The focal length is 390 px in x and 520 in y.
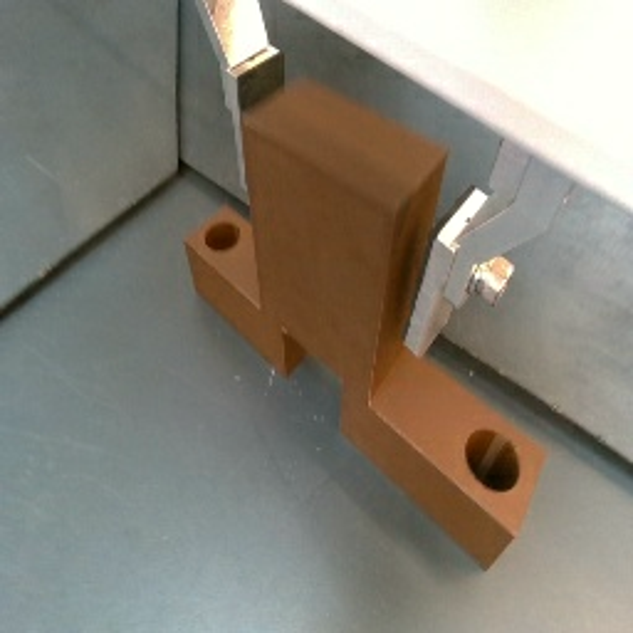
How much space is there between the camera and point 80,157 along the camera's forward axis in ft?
0.793

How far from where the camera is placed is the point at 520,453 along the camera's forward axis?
141mm

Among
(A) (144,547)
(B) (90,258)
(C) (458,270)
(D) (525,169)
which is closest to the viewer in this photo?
(D) (525,169)

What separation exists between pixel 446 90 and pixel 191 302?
180mm

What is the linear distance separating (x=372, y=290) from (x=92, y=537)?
136mm

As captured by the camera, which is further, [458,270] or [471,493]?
[471,493]

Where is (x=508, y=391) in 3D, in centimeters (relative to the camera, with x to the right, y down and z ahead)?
(9.8, 2.7, 19.0)

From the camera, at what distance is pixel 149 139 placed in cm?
26.9

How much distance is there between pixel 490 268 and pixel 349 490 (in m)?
0.093

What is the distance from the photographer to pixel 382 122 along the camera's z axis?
0.405 ft

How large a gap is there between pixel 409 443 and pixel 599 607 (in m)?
0.084

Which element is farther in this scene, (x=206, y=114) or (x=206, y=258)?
(x=206, y=114)

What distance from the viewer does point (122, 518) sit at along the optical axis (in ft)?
0.530

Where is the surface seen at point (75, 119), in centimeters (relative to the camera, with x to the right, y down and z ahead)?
(-14.7, -9.4, 24.1)

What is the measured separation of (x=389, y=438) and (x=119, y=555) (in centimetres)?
11.3

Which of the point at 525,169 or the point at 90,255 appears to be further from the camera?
the point at 90,255

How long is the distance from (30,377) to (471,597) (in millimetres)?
219

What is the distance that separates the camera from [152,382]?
19.6 cm

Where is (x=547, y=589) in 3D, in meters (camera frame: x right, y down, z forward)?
(0.091, 0.077, 0.146)

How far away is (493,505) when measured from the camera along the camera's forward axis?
0.432 ft

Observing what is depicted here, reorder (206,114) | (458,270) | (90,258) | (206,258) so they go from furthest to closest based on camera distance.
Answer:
(206,114), (90,258), (206,258), (458,270)

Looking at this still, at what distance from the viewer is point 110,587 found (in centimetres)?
14.8

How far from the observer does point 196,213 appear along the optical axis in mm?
266
